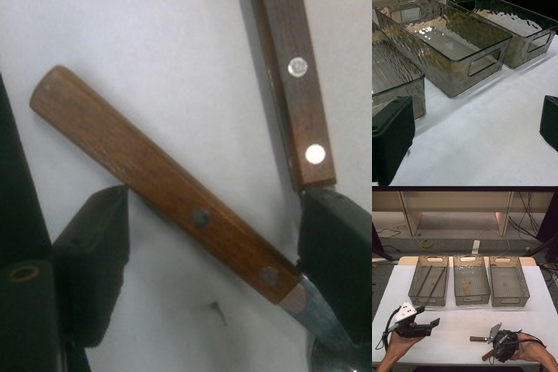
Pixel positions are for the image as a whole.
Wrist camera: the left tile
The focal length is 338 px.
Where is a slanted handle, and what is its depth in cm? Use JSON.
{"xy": [165, 181], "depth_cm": 10.4}
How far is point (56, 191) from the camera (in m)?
0.111
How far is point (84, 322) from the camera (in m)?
0.071
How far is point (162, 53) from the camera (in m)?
0.111
